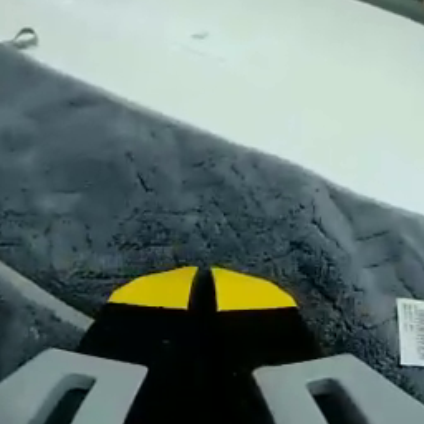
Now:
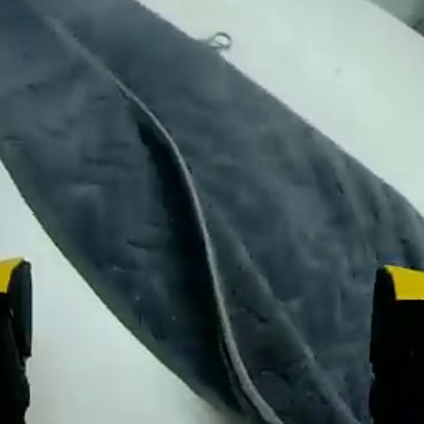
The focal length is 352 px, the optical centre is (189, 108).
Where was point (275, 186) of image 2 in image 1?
[15, 204]
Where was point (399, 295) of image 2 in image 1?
on the gripper
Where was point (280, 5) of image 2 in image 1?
out of view
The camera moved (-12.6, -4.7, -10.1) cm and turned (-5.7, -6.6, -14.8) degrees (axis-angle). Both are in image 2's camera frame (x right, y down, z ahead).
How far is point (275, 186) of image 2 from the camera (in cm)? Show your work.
Same point in image 1: (15, 204)
Lens distortion: too large to triangulate
Depth ≈ 24.3 cm
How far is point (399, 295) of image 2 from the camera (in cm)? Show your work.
Same point in image 1: it moves with the camera, so can't triangulate
Depth ≈ 7.8 cm
